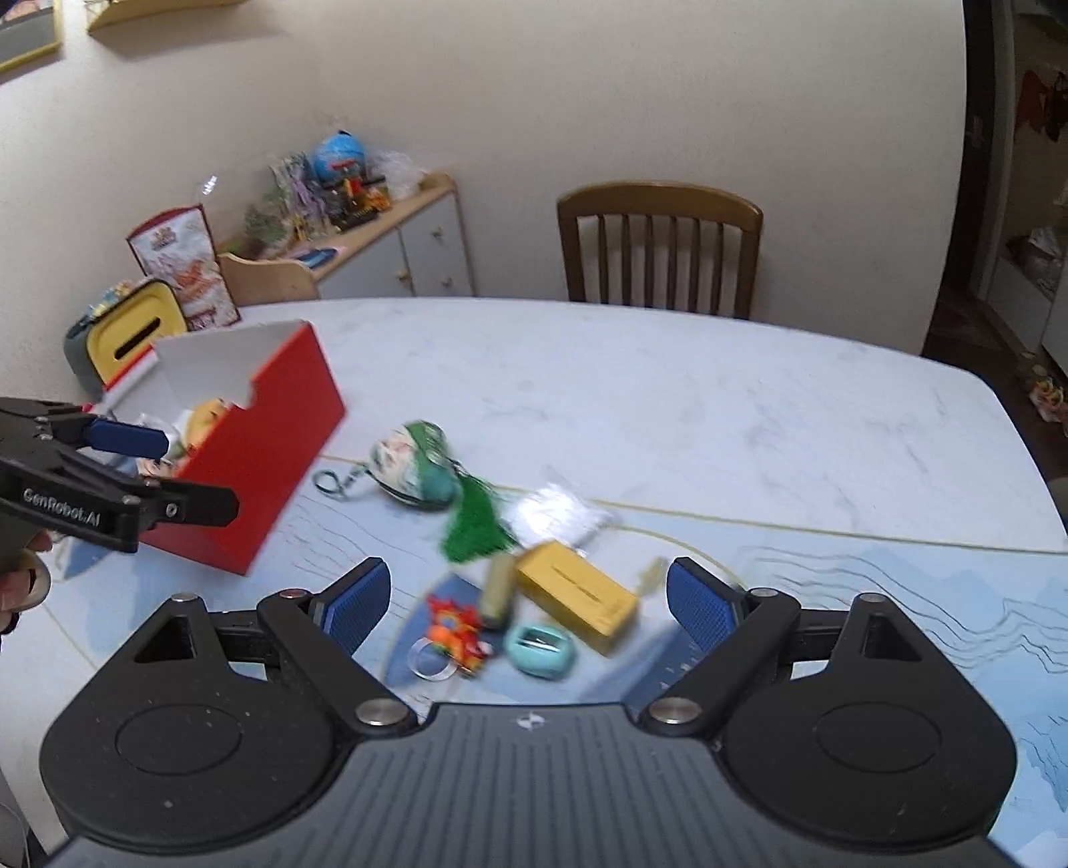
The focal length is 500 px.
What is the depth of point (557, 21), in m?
0.801
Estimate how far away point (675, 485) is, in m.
0.365
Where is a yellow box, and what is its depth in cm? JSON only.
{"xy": [595, 607], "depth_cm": 26.5}
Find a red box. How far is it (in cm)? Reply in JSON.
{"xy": [272, 372], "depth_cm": 36.9}
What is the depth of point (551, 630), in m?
0.270
